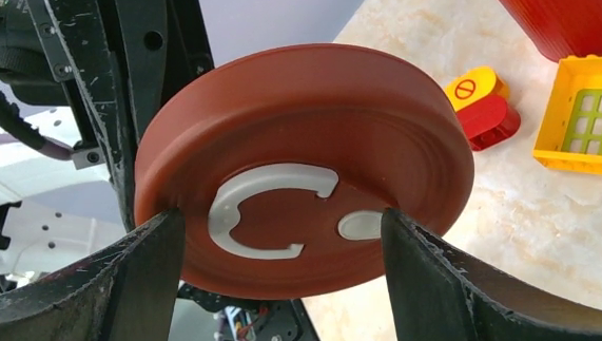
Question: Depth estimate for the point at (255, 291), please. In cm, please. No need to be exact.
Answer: 18cm.

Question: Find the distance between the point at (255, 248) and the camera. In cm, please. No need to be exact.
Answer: 16cm.

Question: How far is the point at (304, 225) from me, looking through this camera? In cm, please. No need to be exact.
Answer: 15cm.

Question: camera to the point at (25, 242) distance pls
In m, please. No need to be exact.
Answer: 0.44m.

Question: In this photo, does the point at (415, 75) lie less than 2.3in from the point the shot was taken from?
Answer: No.

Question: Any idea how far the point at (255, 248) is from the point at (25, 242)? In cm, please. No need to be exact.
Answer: 38cm.

